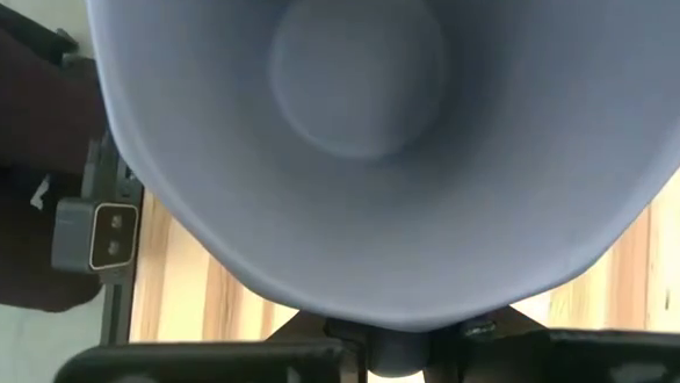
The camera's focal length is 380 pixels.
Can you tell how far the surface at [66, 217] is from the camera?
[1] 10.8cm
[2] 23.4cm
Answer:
2
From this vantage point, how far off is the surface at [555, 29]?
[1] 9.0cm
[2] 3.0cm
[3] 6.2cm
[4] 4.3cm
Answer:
1
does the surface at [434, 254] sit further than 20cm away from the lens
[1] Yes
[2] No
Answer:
2
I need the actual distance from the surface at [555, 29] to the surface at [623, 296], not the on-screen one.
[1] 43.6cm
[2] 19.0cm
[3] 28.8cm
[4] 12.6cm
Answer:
3
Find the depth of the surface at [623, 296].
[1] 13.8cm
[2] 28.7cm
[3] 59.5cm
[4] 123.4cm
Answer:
2
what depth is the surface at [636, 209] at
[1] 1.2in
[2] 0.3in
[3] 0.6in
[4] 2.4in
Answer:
4
